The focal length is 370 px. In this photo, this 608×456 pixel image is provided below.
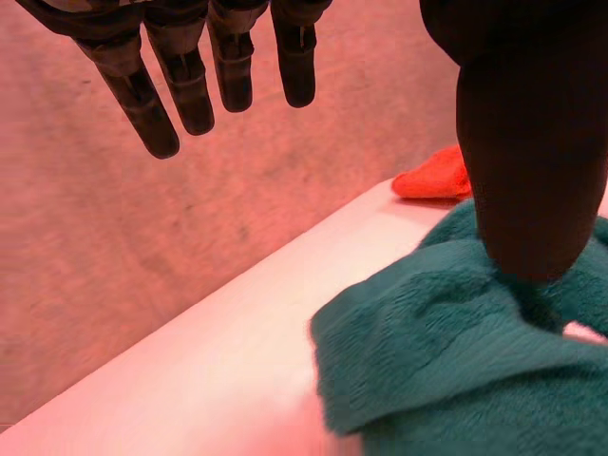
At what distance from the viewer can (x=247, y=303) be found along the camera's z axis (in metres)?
0.607

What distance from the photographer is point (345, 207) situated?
914mm

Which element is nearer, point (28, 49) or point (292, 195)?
point (28, 49)

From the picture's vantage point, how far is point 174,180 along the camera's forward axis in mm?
691

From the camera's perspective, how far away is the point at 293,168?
33.31 inches

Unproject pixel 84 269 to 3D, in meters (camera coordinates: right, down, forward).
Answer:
(-0.362, 0.063, 0.607)

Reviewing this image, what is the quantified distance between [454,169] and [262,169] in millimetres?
391

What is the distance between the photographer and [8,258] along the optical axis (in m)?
0.549

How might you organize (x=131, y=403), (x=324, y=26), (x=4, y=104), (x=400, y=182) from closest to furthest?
1. (x=131, y=403)
2. (x=4, y=104)
3. (x=400, y=182)
4. (x=324, y=26)

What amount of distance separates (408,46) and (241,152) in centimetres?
64.7

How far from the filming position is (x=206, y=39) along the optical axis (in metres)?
0.724

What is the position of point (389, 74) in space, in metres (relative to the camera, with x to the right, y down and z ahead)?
(0.236, -0.435, 1.031)

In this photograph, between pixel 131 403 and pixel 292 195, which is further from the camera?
pixel 292 195

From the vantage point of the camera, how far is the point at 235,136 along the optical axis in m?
0.763

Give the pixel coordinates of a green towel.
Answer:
(456, 371)

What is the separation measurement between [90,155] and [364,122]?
64.6cm

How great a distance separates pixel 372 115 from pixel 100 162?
0.671 metres

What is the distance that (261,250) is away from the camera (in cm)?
79.9
